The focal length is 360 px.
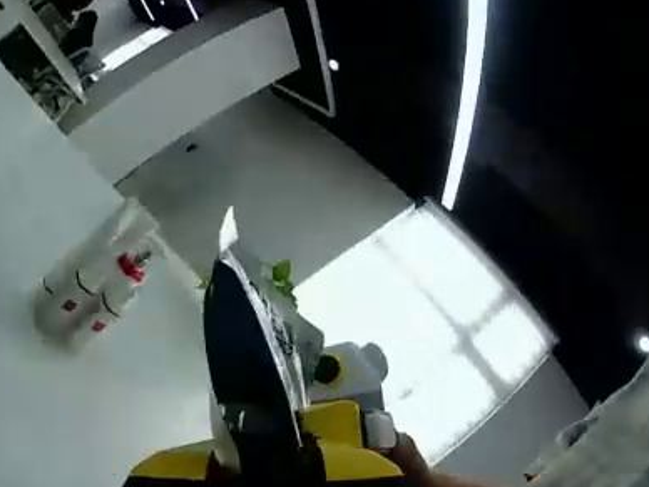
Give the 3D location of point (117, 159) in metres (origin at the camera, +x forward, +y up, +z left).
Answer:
(2.533, 0.748, 1.682)

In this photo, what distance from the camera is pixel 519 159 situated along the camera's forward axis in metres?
2.155

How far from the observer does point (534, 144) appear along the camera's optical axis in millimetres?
1963

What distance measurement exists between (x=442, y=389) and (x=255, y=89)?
9.606ft

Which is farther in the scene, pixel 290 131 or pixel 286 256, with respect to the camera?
pixel 290 131

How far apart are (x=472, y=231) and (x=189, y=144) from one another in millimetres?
2974

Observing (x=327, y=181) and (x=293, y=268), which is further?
(x=327, y=181)

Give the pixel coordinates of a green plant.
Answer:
(281, 276)

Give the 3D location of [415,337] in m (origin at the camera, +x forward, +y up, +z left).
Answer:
(2.542, -0.683, -0.703)

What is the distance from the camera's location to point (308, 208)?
3126 mm

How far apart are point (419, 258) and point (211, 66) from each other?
2308 millimetres

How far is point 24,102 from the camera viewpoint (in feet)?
2.095

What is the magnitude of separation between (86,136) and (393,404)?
3.072 meters

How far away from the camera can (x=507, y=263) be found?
2822mm

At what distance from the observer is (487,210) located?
2.718 meters

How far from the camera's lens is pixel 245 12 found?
101.34 inches

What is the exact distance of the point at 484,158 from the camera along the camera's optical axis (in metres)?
2.417

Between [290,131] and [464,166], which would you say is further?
[290,131]
